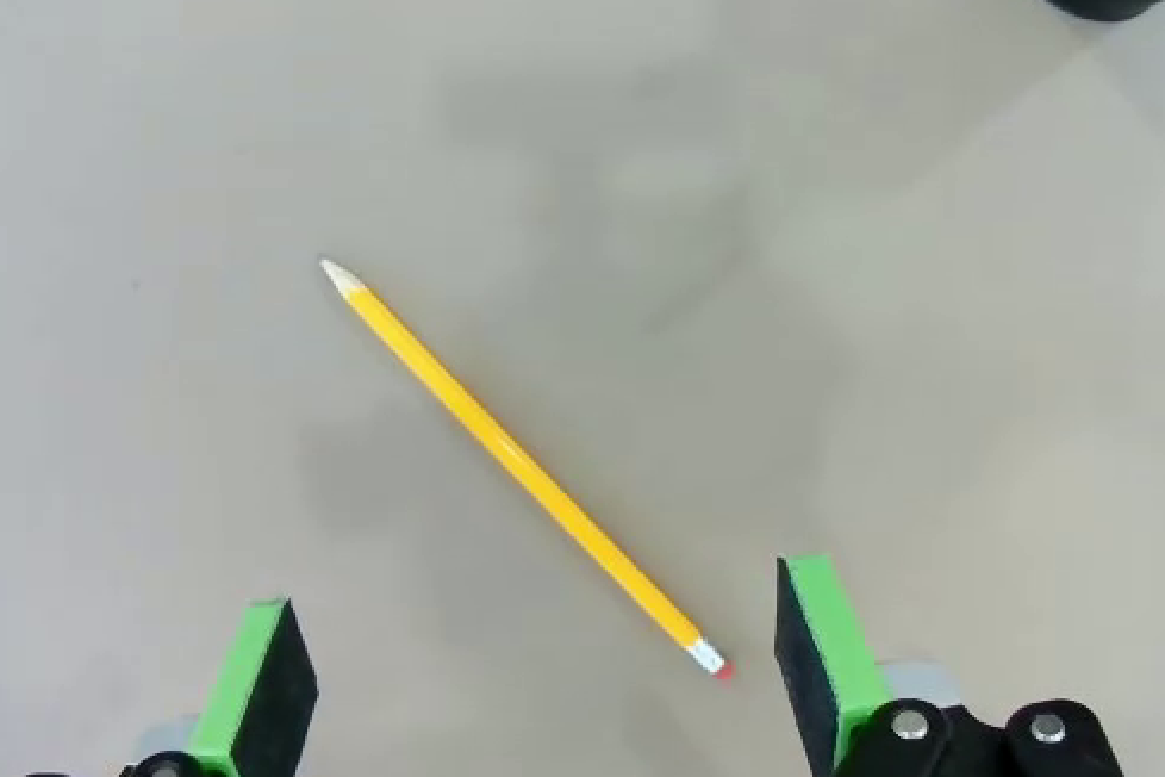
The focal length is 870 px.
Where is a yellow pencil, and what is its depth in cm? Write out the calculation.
Position in the image: (515, 458)
Edge pixels: (323, 261), (725, 677)
Size in pixels = √((725 − 323)² + (677 − 261)²) = 578 px
True size ≈ 18.9 cm
Depth = focal length × true size ÷ size in pixels = 870 × 18.9 ÷ 578 = 28.4 cm
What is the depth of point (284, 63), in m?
0.255
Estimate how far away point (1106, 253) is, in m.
0.241
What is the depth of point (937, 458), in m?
0.256
